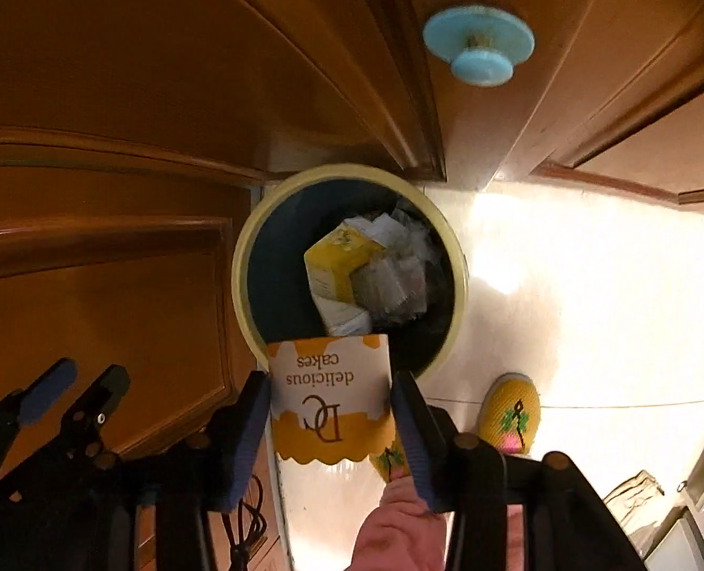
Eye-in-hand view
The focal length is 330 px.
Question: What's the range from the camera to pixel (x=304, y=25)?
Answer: 8.3 cm

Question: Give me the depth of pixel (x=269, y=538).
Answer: 57.5 cm

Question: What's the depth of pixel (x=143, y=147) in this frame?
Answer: 21.5 cm

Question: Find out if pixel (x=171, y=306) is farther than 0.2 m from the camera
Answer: yes

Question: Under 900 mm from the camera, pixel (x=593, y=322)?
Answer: yes

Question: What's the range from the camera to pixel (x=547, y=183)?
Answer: 38.5 cm

